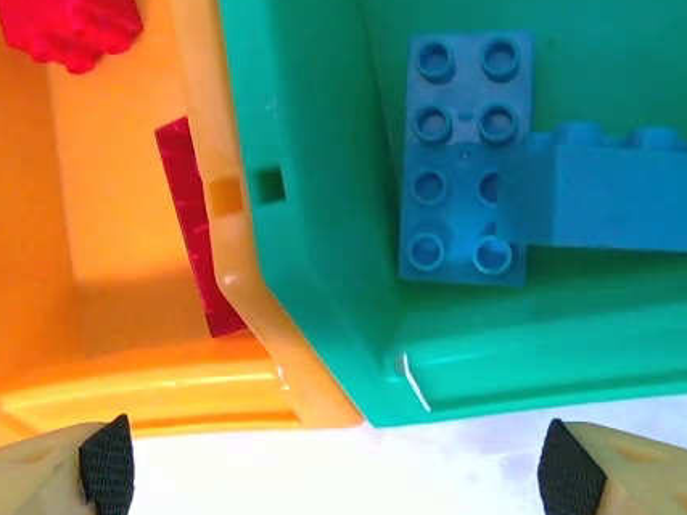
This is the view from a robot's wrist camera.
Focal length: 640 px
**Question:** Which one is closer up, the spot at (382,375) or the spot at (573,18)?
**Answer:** The spot at (382,375)

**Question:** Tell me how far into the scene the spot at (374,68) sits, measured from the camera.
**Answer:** About 0.183 m

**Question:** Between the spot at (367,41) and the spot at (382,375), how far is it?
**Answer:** About 0.101 m

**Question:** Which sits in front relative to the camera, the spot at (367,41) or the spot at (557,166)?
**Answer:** The spot at (557,166)

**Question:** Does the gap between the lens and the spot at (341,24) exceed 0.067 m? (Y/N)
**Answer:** Y

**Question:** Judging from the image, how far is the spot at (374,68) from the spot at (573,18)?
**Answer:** About 0.056 m

